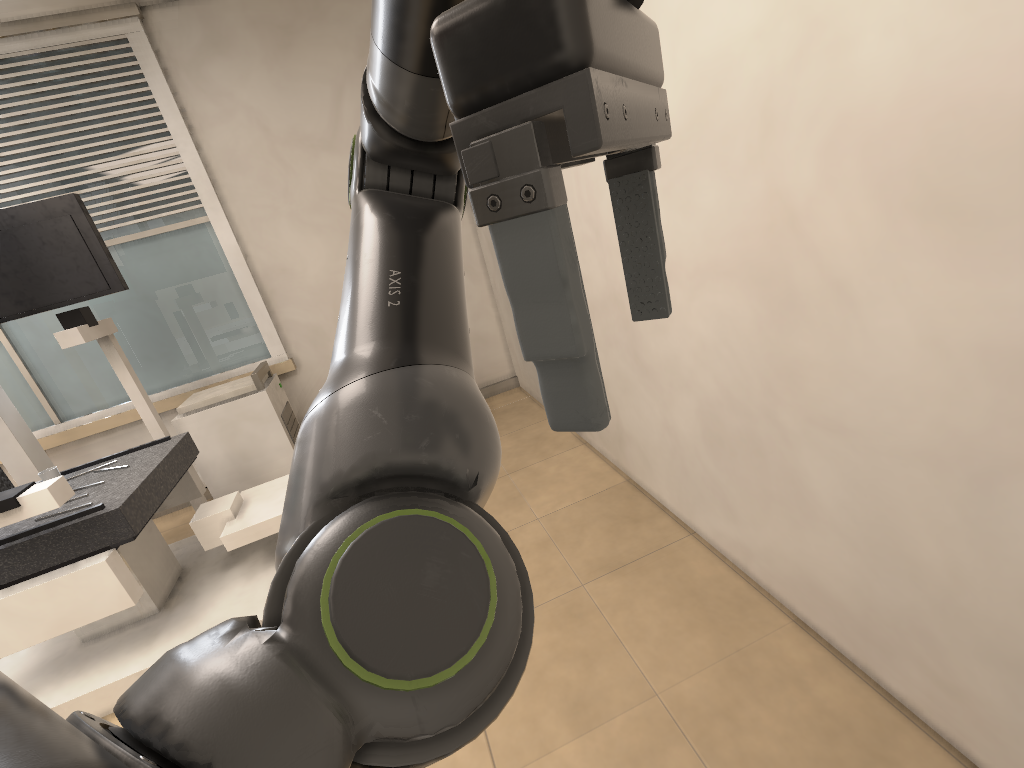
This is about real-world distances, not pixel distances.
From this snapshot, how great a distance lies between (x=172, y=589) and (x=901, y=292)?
9.853ft

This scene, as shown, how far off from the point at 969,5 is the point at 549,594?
1.866 meters

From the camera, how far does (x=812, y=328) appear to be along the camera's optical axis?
110.1cm

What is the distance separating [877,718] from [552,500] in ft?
4.722

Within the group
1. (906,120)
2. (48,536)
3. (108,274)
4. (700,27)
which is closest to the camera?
(906,120)

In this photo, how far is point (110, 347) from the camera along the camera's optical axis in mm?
2547

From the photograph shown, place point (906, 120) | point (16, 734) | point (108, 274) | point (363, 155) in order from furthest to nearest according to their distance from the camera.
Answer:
point (108, 274)
point (906, 120)
point (363, 155)
point (16, 734)

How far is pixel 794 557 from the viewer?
56.60 inches

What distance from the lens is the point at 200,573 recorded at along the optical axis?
240.5 centimetres

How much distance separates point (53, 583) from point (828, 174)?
2.653 meters

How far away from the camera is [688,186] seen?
1.326 metres

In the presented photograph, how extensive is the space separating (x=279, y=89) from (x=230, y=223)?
2.973ft

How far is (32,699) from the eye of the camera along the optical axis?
0.136 m

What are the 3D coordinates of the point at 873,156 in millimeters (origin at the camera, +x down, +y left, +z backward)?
(-403, -641, -856)

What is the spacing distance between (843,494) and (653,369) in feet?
2.598

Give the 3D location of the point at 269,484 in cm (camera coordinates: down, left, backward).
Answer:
(52.5, 126.6, -252.0)

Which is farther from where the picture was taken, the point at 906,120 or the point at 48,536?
the point at 48,536

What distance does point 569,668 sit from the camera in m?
1.561

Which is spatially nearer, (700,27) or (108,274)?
(700,27)

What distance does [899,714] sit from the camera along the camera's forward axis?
1.213 metres

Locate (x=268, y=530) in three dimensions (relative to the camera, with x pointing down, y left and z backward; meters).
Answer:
(0.662, 1.101, -2.183)

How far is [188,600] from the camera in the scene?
7.281 ft

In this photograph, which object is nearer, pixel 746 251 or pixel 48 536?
pixel 746 251
